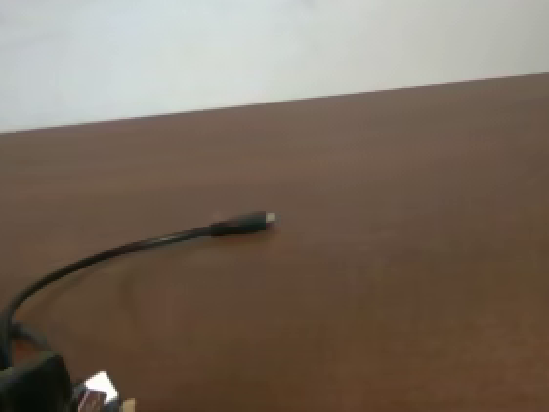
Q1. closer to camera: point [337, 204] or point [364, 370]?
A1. point [364, 370]

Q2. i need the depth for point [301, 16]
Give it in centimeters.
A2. 58.5 cm

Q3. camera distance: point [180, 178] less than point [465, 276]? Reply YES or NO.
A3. NO

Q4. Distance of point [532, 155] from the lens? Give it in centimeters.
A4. 45.8 cm

